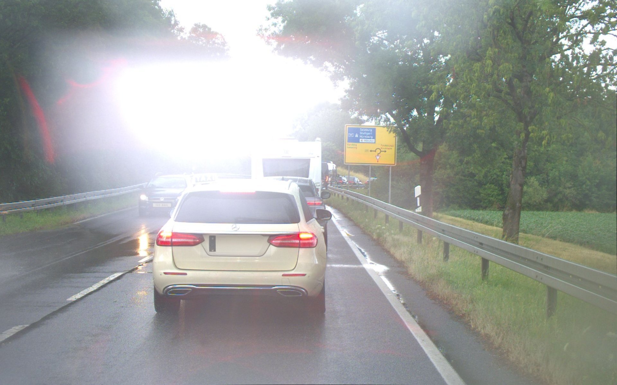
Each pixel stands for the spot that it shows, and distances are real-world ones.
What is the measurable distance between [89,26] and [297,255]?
27.1 m

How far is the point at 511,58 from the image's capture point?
2670 centimetres

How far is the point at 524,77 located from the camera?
96.8 ft

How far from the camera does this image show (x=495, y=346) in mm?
9902

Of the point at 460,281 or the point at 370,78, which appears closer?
the point at 460,281

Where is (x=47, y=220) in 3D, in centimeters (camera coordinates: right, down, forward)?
(-733, 89, 3112)

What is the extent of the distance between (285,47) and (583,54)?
19.7 metres

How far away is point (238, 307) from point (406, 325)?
5.95 ft

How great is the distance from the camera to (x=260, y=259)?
35.5 ft

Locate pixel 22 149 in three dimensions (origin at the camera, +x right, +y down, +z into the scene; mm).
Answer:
(-9616, -1331, 37365)

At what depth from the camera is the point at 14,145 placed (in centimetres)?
3685

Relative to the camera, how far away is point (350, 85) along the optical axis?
144 ft

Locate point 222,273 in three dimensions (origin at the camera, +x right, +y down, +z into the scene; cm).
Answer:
(-82, 83, 1083)

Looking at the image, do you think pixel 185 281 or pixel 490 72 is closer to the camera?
pixel 185 281

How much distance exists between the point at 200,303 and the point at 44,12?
25.9m

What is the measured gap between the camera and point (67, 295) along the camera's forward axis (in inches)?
552

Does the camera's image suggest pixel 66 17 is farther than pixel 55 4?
No

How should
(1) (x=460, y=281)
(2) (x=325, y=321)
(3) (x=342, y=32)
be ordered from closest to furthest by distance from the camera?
(2) (x=325, y=321), (1) (x=460, y=281), (3) (x=342, y=32)

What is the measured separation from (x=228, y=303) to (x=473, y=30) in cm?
2028

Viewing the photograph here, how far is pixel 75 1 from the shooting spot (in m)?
35.6

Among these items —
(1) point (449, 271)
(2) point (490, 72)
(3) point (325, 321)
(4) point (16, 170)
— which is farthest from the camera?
(4) point (16, 170)

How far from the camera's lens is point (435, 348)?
9.98 m

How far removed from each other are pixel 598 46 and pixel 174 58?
35.1 metres
